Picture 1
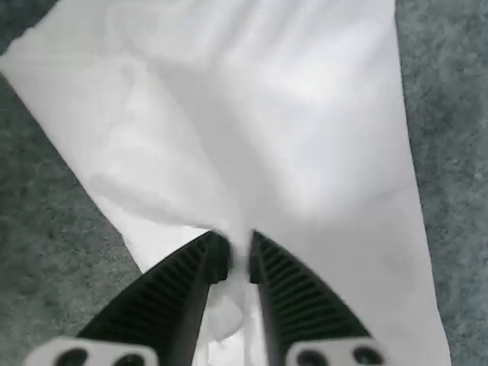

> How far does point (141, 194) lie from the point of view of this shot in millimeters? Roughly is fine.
139 mm
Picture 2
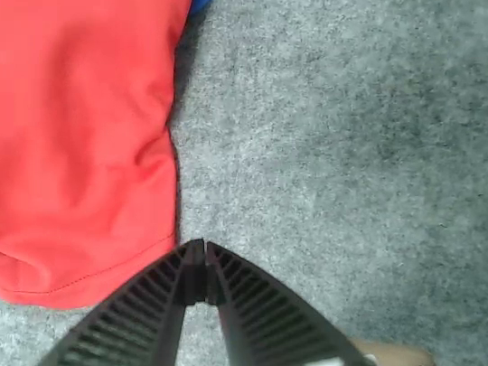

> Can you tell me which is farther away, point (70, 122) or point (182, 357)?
point (182, 357)
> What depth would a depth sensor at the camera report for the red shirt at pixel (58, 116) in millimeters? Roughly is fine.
198 mm
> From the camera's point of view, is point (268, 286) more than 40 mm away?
yes
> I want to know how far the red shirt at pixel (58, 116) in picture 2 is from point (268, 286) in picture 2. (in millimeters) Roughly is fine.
146 mm
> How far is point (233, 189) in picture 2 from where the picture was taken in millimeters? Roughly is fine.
232 mm
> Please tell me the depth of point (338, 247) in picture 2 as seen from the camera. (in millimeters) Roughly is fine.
226 mm
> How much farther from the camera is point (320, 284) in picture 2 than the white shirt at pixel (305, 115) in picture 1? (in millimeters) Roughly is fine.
85 mm
